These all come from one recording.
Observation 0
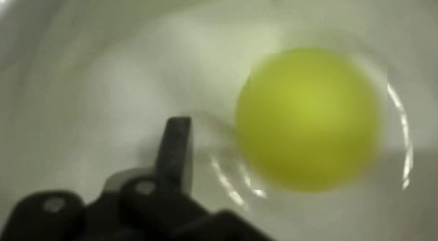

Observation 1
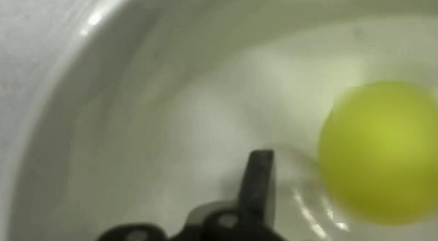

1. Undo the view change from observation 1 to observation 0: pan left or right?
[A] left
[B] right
[A] left
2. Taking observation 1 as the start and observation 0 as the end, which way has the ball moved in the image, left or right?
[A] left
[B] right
[A] left
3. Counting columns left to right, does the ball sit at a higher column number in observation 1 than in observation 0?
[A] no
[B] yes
[B] yes
